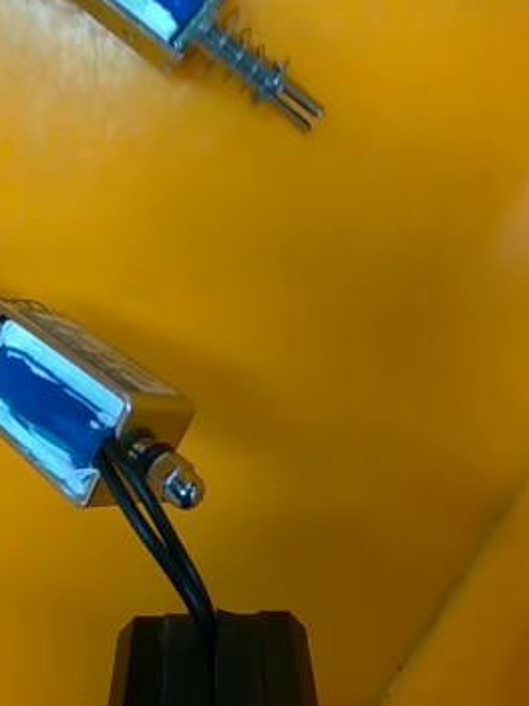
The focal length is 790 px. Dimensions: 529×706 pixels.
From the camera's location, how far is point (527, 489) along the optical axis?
0.163 m

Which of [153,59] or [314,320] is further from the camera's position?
[314,320]

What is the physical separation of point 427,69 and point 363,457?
0.073 metres

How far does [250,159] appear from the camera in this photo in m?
0.132

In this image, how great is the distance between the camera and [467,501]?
0.163 meters

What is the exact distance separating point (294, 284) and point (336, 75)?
0.037m

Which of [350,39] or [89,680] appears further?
[89,680]

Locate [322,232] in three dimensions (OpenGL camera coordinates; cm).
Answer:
(1.0, 2.1, -13.9)

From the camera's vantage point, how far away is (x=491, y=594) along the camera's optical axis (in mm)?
163

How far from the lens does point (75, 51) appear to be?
0.401ft

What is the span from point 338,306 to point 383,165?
0.086 ft

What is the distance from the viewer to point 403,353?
15.0 cm

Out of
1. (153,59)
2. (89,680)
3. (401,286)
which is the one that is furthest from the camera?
(89,680)

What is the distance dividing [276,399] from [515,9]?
0.080 metres

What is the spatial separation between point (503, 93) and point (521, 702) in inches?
4.17

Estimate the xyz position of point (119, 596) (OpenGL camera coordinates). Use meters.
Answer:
(-0.029, -0.048, -0.161)

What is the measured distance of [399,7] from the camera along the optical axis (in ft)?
0.416

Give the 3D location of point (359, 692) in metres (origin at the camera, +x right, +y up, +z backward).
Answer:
(0.020, -0.072, -0.177)

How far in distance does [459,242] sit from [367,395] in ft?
0.108

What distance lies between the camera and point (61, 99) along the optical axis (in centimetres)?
12.5

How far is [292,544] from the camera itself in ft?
0.530

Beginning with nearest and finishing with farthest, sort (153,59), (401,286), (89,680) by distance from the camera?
(153,59) < (401,286) < (89,680)

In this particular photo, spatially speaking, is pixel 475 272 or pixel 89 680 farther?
pixel 89 680
